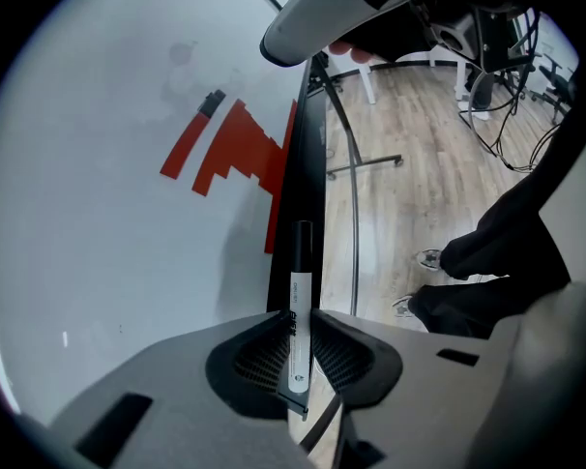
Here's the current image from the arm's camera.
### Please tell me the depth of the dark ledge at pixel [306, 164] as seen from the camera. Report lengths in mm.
Along the camera's viewing axis, the dark ledge at pixel [306, 164] is 157 mm out.

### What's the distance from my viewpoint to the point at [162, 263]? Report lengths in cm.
The depth of the point at [162, 263] is 6.3 cm.

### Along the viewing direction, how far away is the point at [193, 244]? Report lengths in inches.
The point at [193, 244] has a depth from the camera of 3.1 in.

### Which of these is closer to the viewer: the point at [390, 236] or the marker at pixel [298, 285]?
Of the point at [390, 236] and the marker at pixel [298, 285], nearest the camera position is the marker at pixel [298, 285].

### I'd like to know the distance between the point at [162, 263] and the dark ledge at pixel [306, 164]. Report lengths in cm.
In the real scene, the point at [162, 263] and the dark ledge at pixel [306, 164] are separated by 15.8 cm, point to point.

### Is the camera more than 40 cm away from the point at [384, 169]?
yes

